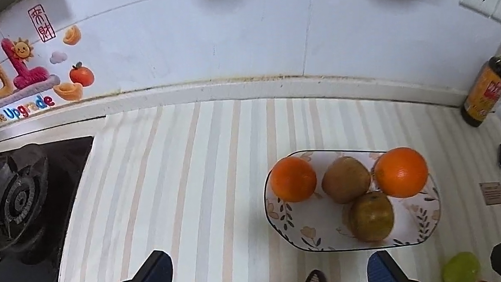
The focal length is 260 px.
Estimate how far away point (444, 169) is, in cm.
41.0
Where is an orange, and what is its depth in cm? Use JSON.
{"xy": [401, 172], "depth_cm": 32.6}
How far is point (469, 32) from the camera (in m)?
0.329
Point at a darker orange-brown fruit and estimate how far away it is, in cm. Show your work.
Location: (291, 178)
Opposite edges: (272, 169), (314, 190)
Size in the image = √((314 - 272)² + (190 - 169)²) = 47 px
Actual size ≈ 6.4 cm
Depth = focal length · actual size / size in the image = 260 · 6.4 / 47 = 35.4 cm
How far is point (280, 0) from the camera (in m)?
0.326
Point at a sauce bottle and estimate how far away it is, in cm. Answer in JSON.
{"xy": [472, 112], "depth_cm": 44.1}
